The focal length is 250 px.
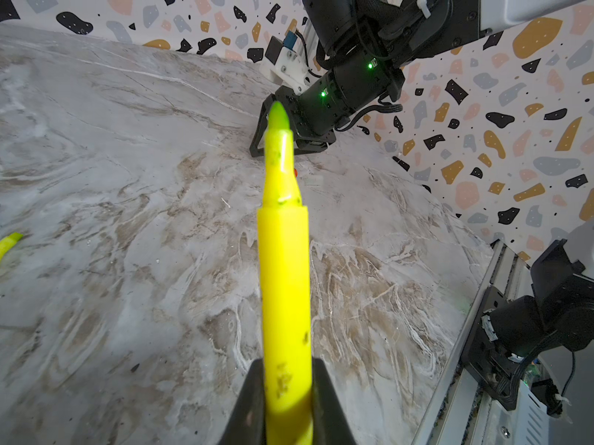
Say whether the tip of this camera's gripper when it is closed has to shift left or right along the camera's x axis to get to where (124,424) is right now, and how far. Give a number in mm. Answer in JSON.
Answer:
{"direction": "left", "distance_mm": 113}

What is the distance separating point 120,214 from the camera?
253mm

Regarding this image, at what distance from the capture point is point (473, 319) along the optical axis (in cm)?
37.8

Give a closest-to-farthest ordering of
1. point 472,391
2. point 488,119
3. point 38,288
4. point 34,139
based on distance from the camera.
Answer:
point 38,288 → point 34,139 → point 472,391 → point 488,119

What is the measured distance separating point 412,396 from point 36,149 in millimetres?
462

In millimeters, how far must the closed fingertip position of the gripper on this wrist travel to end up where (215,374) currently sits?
138

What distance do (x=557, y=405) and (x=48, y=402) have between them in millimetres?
555

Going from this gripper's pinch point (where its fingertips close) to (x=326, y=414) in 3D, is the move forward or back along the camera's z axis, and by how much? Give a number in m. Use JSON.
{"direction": "back", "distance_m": 0.033}

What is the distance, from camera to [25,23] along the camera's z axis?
1.345ft

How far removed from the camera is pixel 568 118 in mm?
489

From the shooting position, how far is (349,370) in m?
0.25

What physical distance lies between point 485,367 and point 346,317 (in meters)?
0.19

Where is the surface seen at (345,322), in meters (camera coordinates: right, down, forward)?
(0.054, 0.107, 0.281)

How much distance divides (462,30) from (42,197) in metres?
0.40

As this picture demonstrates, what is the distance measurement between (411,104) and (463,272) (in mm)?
419

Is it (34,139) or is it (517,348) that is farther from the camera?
(517,348)

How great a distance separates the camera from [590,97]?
467mm

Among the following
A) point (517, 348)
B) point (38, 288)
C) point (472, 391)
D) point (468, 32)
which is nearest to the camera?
point (38, 288)

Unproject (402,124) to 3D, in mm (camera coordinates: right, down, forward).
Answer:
(279, -242, 682)

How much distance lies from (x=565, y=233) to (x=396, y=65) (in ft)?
1.81

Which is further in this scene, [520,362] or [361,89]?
[520,362]

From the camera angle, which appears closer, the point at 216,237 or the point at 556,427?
the point at 216,237

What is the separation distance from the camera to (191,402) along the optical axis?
18.1 centimetres

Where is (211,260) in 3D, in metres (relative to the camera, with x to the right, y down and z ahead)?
(-0.090, 0.039, 0.261)

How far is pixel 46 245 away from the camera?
0.21 m

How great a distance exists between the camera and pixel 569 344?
0.29m

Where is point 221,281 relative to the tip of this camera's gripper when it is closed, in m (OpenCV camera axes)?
(-0.074, 0.002, 0.160)
